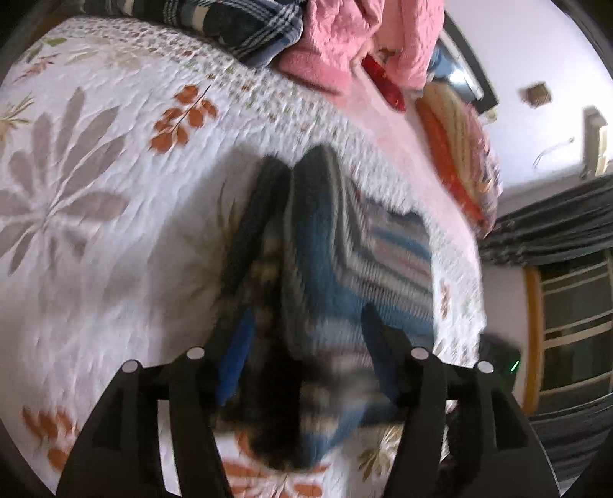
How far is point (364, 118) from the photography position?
17.88 inches

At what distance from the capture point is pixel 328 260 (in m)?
0.152

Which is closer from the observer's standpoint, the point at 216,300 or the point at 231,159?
the point at 216,300

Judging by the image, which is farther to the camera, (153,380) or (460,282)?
(460,282)

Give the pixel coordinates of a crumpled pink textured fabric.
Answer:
[345,41]

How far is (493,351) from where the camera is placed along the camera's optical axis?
0.690 feet

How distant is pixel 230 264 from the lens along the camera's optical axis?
18.8cm

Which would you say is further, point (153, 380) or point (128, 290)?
point (128, 290)

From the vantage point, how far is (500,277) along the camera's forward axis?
196.8 cm

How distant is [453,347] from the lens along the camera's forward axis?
0.497 m

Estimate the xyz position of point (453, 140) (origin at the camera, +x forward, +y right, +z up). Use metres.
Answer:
(0.710, 0.568, 0.430)

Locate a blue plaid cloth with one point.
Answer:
(229, 27)

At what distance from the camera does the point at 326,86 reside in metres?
0.319

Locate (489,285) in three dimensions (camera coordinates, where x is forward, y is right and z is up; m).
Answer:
(2.064, 2.072, -0.390)

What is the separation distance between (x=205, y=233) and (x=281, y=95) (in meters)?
0.237

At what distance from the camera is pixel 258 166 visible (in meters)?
0.237

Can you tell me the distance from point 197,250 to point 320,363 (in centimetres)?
12.9

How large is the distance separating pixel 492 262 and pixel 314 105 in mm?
2776

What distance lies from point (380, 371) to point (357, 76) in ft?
2.417
